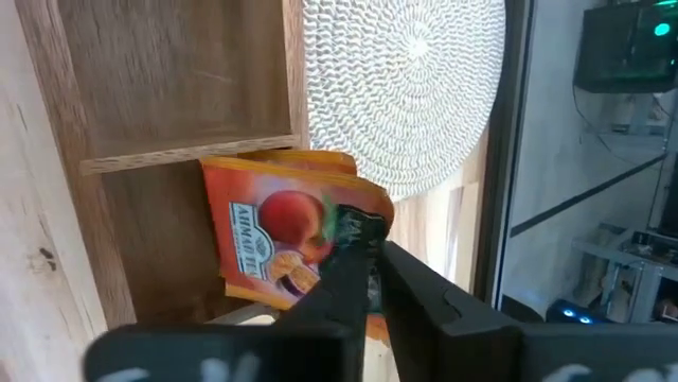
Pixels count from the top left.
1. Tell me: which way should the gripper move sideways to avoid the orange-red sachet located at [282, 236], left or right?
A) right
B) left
A
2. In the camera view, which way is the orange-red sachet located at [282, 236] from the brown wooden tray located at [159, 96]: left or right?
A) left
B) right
B
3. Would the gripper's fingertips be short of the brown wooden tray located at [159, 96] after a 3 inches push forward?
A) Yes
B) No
B
